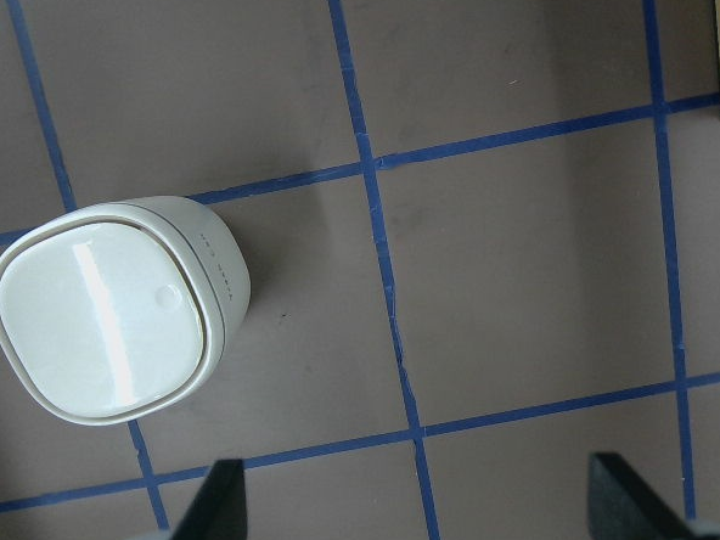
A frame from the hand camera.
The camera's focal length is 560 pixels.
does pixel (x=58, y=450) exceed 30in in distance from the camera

no

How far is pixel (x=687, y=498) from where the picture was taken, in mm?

About 520mm.

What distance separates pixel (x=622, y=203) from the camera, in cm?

Maybe 45.9cm.

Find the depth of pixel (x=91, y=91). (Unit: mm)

It's about 444mm away.

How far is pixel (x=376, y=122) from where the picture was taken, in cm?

About 44.7cm.

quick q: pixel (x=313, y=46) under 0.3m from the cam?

no

